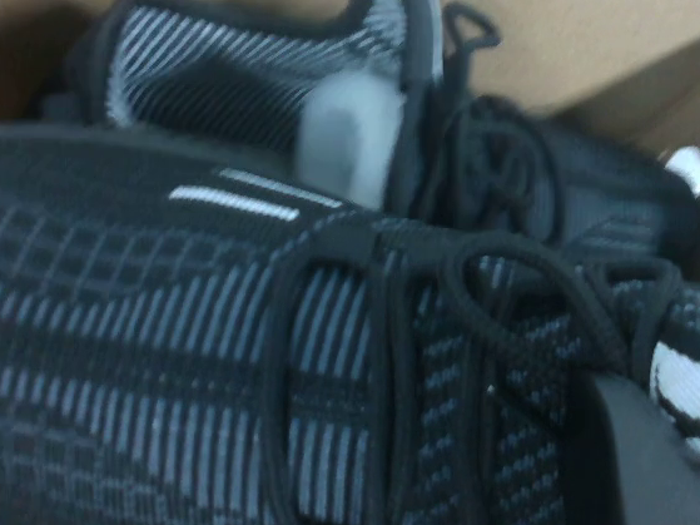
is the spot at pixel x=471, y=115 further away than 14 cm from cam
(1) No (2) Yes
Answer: 2
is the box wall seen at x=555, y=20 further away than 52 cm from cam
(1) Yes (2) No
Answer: 2
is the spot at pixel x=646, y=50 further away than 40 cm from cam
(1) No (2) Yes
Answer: 1
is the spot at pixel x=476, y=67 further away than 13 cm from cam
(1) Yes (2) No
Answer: 1
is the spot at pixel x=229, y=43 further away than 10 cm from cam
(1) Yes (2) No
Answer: 1
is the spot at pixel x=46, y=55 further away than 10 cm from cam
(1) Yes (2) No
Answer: 1
